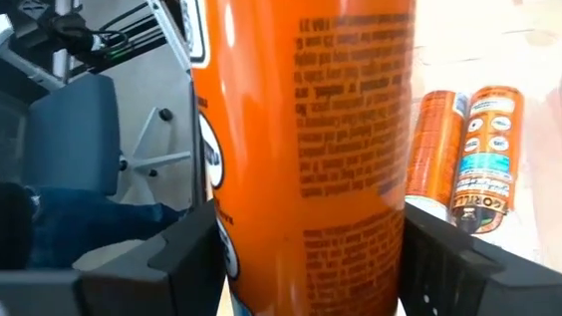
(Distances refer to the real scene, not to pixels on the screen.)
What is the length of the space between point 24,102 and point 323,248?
1.70 meters

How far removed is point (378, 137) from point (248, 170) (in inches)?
1.05

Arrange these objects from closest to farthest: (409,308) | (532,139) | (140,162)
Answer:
(409,308) → (532,139) → (140,162)

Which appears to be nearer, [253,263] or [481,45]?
[253,263]

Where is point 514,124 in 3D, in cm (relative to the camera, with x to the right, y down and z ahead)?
(22.8, -3.3, 31.5)

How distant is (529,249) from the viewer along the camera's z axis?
338 millimetres

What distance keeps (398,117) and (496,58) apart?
425mm

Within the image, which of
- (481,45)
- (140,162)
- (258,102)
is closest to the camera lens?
(258,102)

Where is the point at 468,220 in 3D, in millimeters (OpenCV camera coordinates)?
(163, 55, 280)

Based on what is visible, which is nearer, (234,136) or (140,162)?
(234,136)

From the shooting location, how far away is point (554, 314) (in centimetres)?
4.5

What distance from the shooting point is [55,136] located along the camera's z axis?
1.21 metres

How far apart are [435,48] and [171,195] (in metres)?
1.39

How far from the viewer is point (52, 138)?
47.88 inches

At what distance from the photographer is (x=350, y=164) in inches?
2.50

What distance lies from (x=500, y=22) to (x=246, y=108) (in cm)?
47.1

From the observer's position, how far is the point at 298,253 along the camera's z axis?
68 mm

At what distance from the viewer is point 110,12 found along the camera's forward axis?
7.242ft

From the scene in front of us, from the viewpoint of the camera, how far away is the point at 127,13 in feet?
2.29

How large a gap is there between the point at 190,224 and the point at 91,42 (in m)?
0.73

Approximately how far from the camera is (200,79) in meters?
0.07

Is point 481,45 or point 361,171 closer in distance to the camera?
point 361,171

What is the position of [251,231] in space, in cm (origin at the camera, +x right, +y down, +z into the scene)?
(-0.6, 1.6, 7.0)
